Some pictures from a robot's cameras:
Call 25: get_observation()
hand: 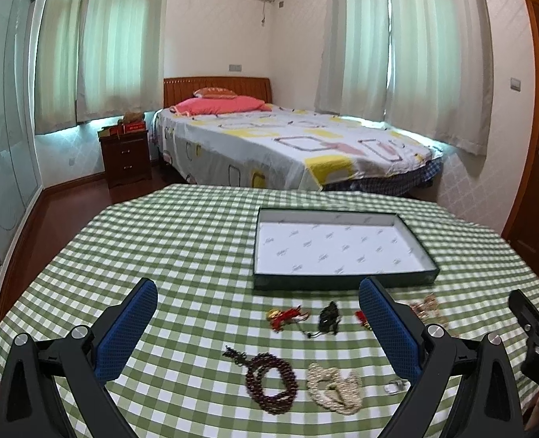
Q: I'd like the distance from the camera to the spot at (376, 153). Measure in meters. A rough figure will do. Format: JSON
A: {"estimate_m": 1.07}
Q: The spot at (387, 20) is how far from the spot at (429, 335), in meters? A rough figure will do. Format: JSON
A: {"estimate_m": 2.28}
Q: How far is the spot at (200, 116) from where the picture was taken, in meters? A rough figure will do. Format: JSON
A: {"estimate_m": 1.80}
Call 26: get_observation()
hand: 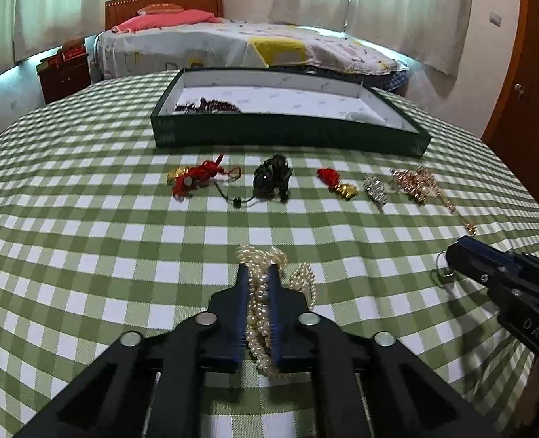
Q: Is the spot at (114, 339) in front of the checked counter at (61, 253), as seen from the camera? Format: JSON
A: {"estimate": true}
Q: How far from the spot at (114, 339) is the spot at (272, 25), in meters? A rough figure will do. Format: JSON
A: {"estimate_m": 2.05}
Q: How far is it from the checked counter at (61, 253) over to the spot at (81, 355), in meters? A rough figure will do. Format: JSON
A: {"estimate_m": 0.08}
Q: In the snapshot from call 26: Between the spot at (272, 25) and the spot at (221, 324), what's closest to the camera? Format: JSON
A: {"estimate": "spot at (221, 324)"}
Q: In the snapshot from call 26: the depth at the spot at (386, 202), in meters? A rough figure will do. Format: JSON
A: {"estimate_m": 0.20}
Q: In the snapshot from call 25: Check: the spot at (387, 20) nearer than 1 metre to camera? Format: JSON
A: {"estimate": false}
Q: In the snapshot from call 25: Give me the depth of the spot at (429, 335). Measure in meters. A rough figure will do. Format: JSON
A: {"estimate_m": 0.06}
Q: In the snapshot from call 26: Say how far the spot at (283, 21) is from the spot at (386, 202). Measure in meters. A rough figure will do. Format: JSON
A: {"estimate_m": 2.23}
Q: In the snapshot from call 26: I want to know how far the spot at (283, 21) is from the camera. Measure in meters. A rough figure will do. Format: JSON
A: {"estimate_m": 1.62}
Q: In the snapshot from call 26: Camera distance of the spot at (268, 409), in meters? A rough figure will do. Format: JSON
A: {"estimate_m": 0.09}
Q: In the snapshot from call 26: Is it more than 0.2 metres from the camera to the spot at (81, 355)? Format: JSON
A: {"estimate": false}
